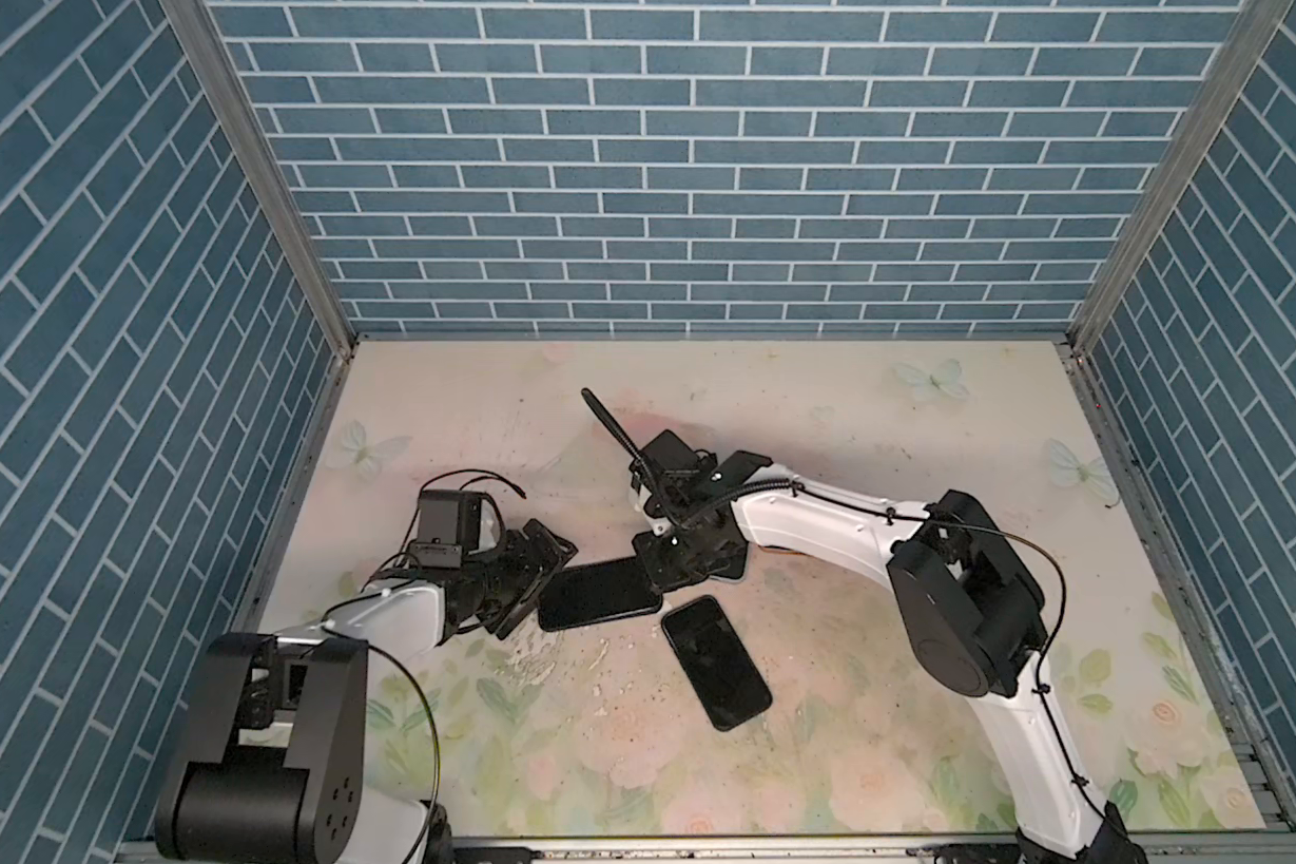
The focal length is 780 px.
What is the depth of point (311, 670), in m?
0.47
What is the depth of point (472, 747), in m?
0.84
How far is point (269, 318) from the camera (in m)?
1.06
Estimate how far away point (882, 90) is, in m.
0.95
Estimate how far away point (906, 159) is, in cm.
102.8
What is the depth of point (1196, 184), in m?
1.02
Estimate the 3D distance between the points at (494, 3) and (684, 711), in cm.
82.6
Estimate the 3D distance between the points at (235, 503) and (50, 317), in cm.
36.2
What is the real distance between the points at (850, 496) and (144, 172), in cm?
79.5
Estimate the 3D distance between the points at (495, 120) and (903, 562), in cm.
75.4
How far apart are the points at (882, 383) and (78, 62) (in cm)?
103.0
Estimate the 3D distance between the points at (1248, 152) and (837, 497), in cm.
71.8
